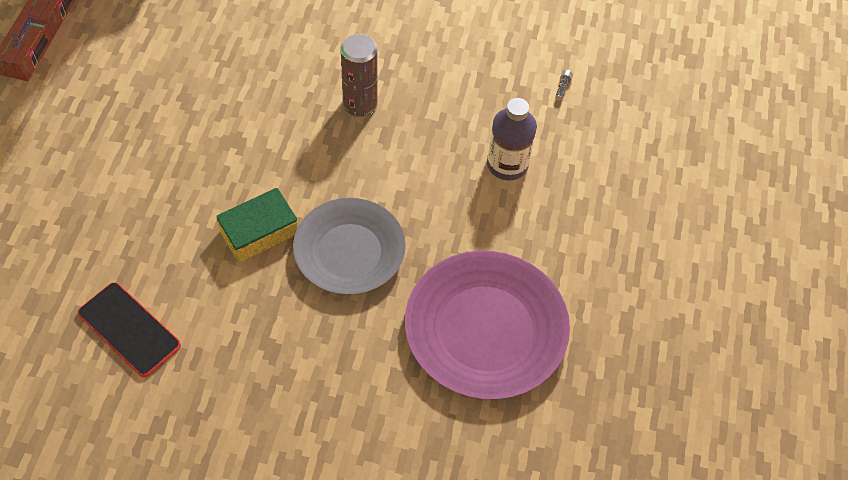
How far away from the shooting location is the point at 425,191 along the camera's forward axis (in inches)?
61.10

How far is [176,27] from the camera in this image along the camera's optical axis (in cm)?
169.5

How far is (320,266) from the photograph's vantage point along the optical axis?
147.3 centimetres

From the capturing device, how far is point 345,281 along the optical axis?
4.792 ft

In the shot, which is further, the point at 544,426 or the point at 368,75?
the point at 368,75

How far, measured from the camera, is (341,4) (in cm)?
173.4

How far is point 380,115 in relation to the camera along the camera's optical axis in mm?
1620

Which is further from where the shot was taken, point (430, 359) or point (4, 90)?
point (4, 90)

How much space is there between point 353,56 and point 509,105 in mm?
233

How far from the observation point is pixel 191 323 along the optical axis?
1428 mm

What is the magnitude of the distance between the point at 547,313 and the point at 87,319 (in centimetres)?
61.7

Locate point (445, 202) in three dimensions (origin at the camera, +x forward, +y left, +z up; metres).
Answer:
(1.543, -0.031, 0.054)

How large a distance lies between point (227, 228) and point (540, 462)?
0.525 meters

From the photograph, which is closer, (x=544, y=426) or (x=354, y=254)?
(x=544, y=426)

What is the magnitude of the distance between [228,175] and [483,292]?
413 mm

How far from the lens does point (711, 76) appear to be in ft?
5.531

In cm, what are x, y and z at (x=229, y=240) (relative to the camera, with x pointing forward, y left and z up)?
(145.9, 26.7, -0.1)

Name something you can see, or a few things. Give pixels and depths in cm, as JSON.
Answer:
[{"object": "plate", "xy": [349, 245], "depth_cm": 149.5}, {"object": "bottle", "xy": [511, 141], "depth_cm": 148.7}]
